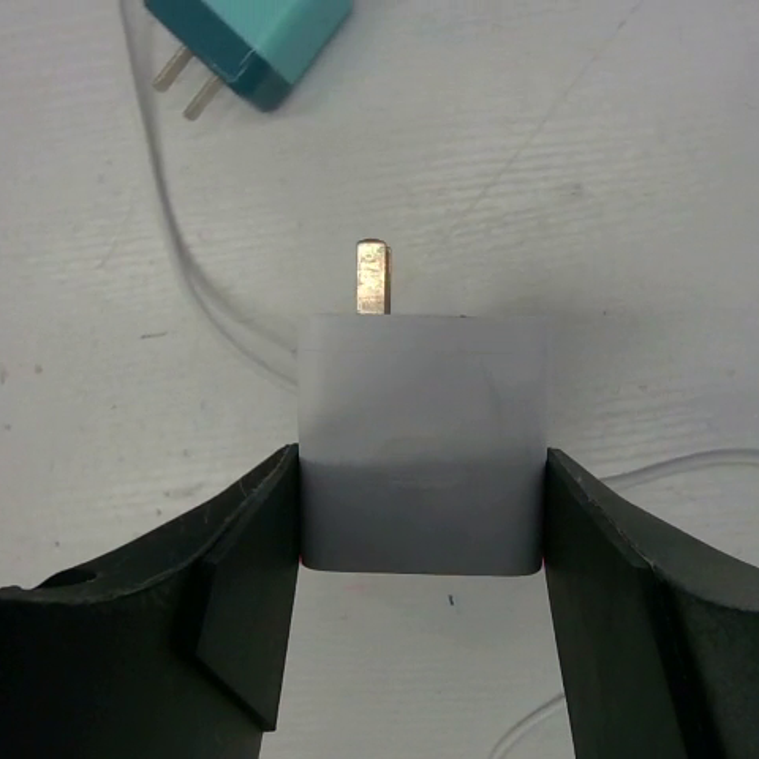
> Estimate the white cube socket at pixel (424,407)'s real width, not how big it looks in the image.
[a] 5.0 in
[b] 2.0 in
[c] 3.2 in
[b]
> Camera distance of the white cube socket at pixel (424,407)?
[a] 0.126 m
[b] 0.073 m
[a]
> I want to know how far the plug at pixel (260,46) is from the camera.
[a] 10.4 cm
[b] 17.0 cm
[b]
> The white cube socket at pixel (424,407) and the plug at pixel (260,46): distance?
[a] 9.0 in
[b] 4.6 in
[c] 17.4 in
[b]
